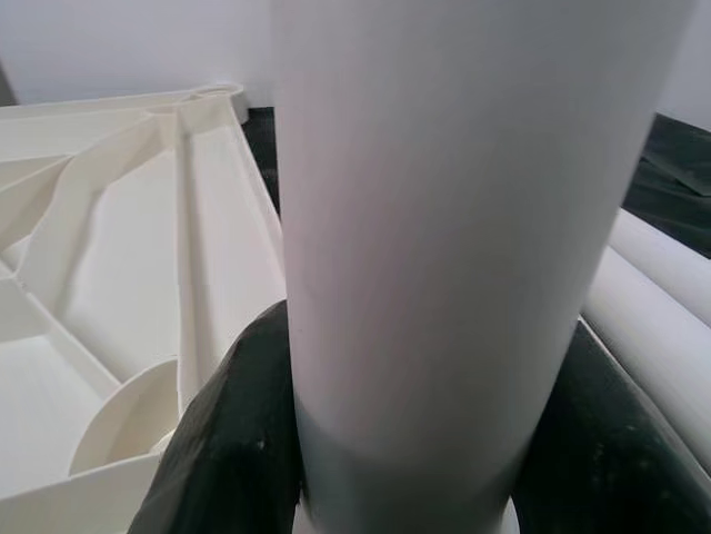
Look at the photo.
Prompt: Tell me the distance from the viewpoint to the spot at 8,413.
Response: approximately 6.1 in

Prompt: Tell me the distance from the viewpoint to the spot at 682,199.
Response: approximately 11.5 in

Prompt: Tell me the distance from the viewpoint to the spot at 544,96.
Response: approximately 1.8 in

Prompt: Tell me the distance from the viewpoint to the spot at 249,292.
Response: approximately 7.7 in

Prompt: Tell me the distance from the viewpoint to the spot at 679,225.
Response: approximately 10.1 in

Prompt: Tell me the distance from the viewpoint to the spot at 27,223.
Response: approximately 10.5 in

